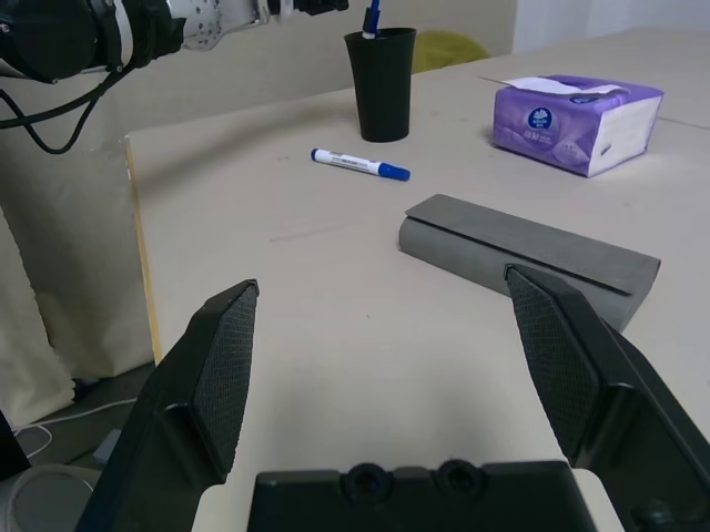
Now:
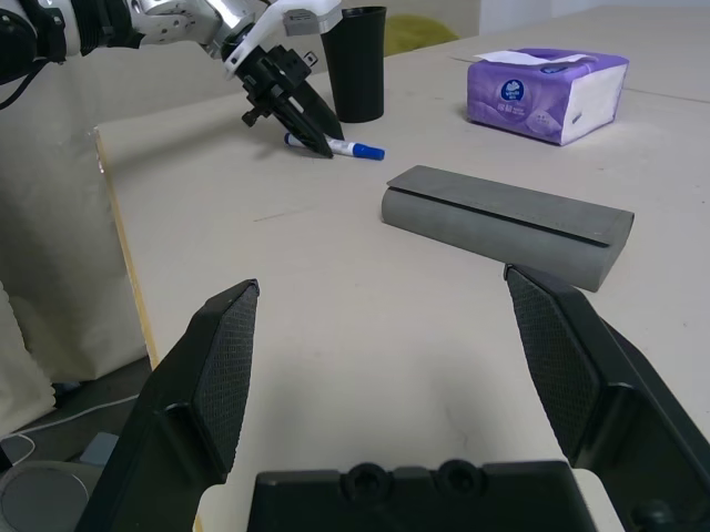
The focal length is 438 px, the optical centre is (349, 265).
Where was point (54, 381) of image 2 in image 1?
[75, 376]
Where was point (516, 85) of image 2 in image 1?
[544, 114]
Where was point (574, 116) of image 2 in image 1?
[603, 148]
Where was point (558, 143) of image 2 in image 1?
[585, 174]
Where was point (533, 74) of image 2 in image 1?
[562, 104]
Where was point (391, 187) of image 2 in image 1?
[409, 217]
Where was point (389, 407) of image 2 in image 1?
[392, 451]
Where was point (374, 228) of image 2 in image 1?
[390, 256]
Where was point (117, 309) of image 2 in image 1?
[138, 309]
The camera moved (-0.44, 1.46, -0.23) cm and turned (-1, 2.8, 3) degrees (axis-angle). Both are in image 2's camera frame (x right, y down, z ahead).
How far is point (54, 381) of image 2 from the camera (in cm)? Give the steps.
Same point in image 1: (75, 376)
Lens distortion: small
With the camera's turn undone = (75, 376) rotated by (1, -2.8, -3) degrees = (52, 386)
Shift in y = 386 - 381 = 5 px, too small to triangulate
Estimated depth: about 116.0 cm
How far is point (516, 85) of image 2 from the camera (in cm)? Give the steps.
Same point in image 1: (544, 114)
Lens distortion: small
With the camera's turn undone = (544, 114) rotated by (1, -2.8, -3) degrees = (512, 99)
Shift in y = 99 - 85 = 14 px
Pixels from centre = 99 - 265 = -166 px
Depth = (focal length * move down - pixels from centre * move ahead) / shift = (438 * 1.46 - (-166) * (-0.23)) / 14 = (639.48 - 38.18) / 14 = 601.3 / 14 = 42.9 cm
